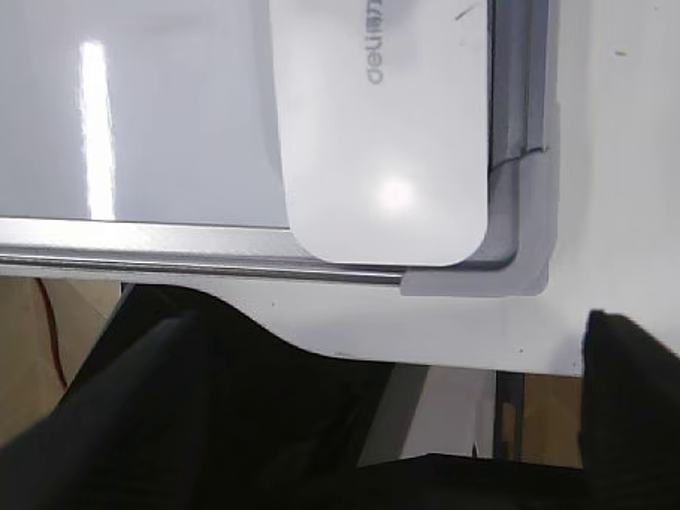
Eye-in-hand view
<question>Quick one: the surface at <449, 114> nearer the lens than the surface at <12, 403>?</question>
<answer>yes</answer>
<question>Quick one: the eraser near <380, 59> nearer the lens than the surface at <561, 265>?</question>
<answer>yes</answer>
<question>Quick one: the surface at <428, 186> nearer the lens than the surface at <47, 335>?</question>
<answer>yes</answer>
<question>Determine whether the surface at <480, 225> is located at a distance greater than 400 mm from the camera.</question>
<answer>no</answer>
